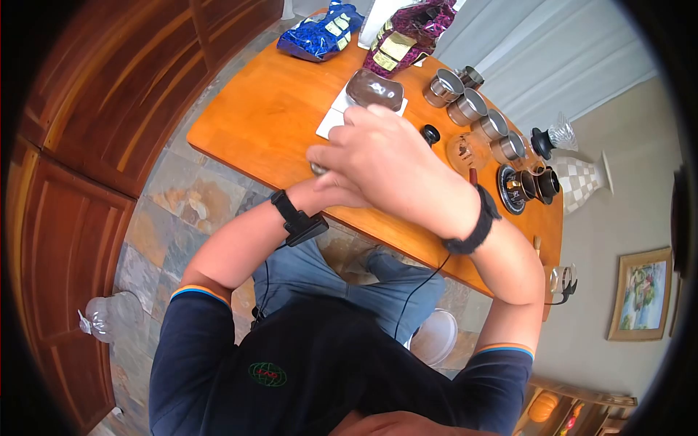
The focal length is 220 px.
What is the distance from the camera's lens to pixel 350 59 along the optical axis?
44.0cm

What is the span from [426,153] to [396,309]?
1.607 feet

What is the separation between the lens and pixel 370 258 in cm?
105.8

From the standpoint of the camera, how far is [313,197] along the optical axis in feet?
0.965

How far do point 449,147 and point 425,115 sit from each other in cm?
10.2

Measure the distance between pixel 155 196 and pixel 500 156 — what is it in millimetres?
1543

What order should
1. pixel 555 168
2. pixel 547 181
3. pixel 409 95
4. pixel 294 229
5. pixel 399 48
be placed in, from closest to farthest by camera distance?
pixel 294 229
pixel 399 48
pixel 409 95
pixel 547 181
pixel 555 168

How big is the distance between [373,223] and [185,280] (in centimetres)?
32.0

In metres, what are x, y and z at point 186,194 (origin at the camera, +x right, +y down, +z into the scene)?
(-0.856, -0.141, 0.957)

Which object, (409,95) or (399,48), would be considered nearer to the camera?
(399,48)

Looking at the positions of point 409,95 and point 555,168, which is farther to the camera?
point 555,168

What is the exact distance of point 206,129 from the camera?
13.13 inches

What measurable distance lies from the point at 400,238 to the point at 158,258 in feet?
4.002

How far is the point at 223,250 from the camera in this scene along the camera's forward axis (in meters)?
0.266

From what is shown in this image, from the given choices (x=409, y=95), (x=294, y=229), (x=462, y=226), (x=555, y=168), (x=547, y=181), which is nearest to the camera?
(x=462, y=226)

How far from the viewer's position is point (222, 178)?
1.013 m

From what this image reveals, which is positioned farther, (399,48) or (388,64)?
(388,64)

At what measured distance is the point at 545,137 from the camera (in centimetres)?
40.4

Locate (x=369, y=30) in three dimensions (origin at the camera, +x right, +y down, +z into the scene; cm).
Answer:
(5.4, -48.3, 41.3)

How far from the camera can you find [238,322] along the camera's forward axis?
37.33 inches

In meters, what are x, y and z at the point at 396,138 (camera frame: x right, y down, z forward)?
(0.040, -0.068, 0.173)

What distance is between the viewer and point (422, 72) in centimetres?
49.3

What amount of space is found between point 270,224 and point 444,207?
214 mm
